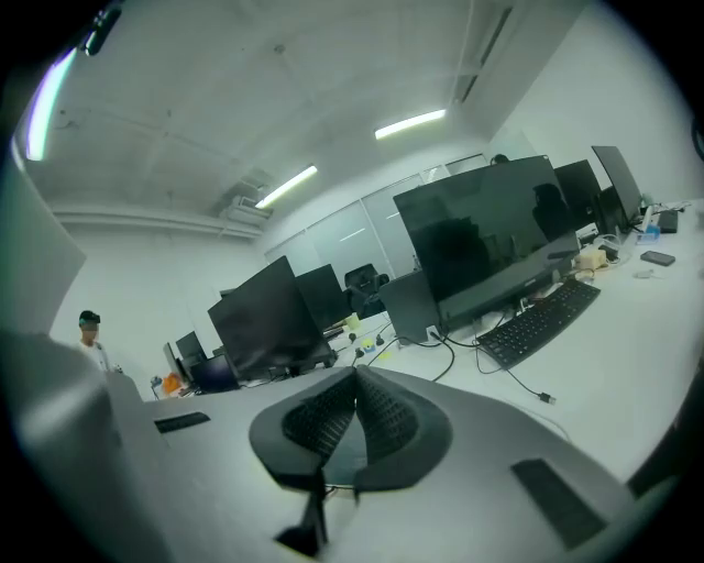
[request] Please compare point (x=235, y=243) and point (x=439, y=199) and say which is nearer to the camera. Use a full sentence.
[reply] Looking at point (x=235, y=243) and point (x=439, y=199), the camera sits closer to point (x=439, y=199).
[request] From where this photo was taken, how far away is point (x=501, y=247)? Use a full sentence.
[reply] From where the picture was taken, point (x=501, y=247) is about 37.6 cm away.
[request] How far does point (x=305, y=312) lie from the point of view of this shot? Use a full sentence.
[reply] From where the picture was taken, point (x=305, y=312) is about 51.9 cm away.
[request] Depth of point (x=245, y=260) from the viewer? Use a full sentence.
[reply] The camera sees point (x=245, y=260) at a depth of 342.2 cm.
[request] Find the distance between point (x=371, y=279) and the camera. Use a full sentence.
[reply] Point (x=371, y=279) sits 168.9 cm from the camera.
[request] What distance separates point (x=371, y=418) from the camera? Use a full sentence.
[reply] The estimated depth of point (x=371, y=418) from the camera is 8.3 cm.
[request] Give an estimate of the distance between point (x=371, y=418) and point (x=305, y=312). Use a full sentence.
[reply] The vector from point (x=371, y=418) to point (x=305, y=312) has a length of 46.7 cm.
